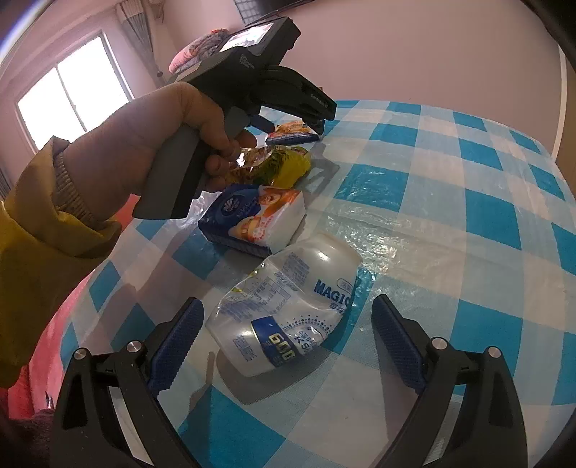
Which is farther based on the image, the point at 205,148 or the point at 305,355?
the point at 205,148

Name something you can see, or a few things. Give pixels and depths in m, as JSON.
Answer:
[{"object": "crumpled yellow wrapper", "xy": [277, 166], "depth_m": 0.195}, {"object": "crushed white plastic bottle", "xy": [288, 313], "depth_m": 0.107}]

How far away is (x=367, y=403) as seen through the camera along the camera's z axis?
0.086 m

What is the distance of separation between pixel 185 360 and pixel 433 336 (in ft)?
0.518

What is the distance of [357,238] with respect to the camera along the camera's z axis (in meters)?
0.153

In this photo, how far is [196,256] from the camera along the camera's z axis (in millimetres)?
184

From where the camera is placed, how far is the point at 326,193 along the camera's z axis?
19.1 centimetres

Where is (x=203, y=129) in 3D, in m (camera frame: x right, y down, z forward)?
(-0.058, -0.073, 0.128)

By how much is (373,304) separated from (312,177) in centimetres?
14.0

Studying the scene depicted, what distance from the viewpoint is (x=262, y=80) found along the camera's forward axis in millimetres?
134

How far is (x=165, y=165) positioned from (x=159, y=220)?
150 millimetres

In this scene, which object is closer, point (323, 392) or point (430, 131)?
point (323, 392)

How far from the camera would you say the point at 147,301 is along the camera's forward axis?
6.49 inches

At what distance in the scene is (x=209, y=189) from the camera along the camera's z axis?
0.166 m

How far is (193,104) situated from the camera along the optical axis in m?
0.111

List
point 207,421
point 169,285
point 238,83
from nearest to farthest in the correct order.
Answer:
point 207,421
point 238,83
point 169,285

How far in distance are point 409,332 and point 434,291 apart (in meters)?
0.053

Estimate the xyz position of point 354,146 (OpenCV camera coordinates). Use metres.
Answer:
(0.074, -0.106, 0.233)
